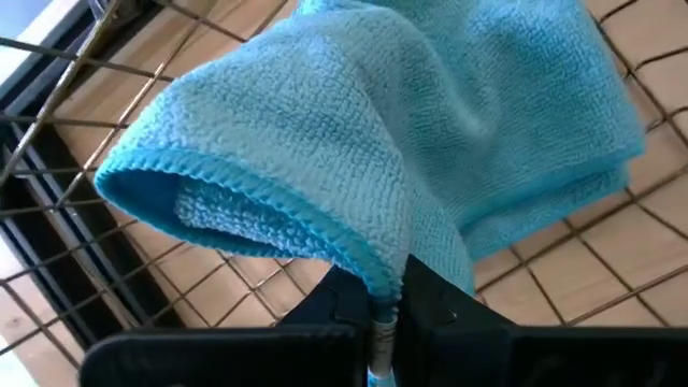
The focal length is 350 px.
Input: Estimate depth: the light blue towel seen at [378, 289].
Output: approximately 3.0 in
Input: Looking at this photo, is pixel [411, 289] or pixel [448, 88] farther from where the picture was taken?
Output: pixel [448, 88]
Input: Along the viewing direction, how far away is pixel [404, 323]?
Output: approximately 2.8 in
